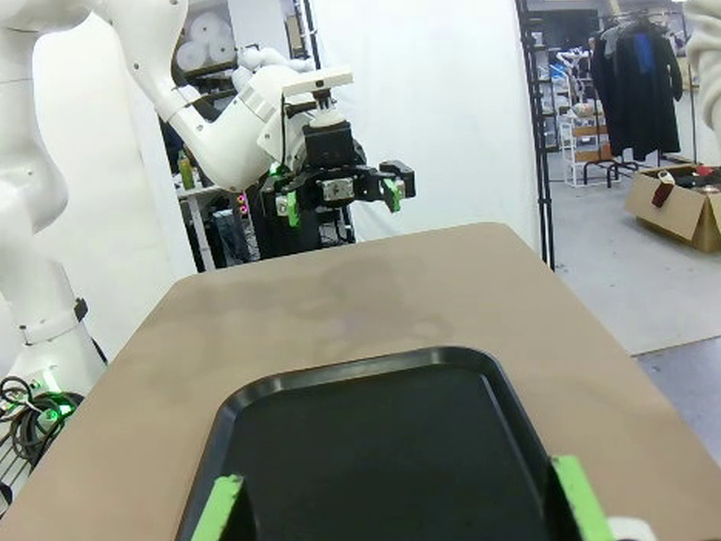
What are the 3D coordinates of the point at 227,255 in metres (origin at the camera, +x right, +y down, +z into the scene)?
(-0.853, -0.104, 3.536)

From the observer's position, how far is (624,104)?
13.025ft

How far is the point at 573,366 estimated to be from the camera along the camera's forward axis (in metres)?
0.459

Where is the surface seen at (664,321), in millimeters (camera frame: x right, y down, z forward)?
(1388, 214, 2299)

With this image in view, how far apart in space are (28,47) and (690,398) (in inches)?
83.12

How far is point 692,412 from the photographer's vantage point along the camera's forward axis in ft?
5.421

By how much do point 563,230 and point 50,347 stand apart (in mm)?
3503

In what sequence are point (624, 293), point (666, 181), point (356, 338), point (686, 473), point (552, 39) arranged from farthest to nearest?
point (552, 39), point (666, 181), point (624, 293), point (356, 338), point (686, 473)

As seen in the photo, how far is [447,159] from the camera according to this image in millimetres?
2448

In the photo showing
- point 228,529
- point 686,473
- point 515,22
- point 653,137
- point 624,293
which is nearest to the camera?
point 228,529

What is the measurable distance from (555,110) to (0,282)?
5015mm

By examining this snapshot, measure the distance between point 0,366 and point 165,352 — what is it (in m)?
1.949

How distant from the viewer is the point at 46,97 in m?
1.723

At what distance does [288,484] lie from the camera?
1.279 ft

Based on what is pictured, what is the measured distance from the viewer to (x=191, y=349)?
26.41 inches

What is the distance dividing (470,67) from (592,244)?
1631mm

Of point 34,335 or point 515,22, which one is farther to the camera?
point 515,22

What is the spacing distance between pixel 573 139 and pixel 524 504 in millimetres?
5060

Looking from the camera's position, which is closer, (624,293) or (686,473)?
(686,473)

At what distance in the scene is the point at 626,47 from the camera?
376.4cm

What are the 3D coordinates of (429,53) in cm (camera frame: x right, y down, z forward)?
(29.9, -94.0, 230.0)

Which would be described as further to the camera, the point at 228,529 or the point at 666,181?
the point at 666,181

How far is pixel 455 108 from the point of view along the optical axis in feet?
7.781
